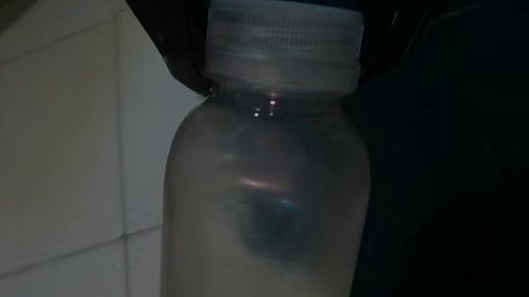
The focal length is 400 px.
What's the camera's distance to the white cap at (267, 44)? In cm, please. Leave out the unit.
7.6

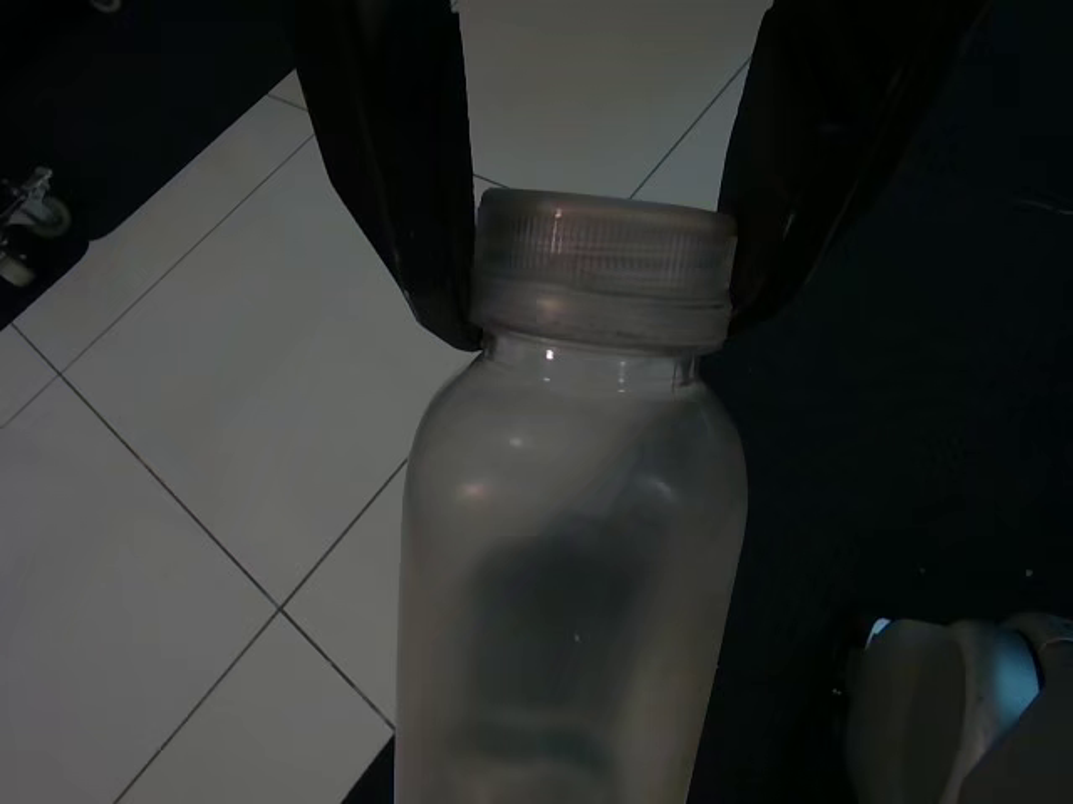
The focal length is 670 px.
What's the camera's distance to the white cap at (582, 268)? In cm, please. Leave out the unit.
7.8

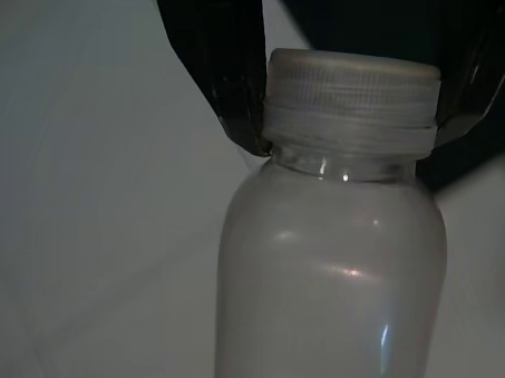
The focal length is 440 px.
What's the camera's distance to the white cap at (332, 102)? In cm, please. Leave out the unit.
7.8

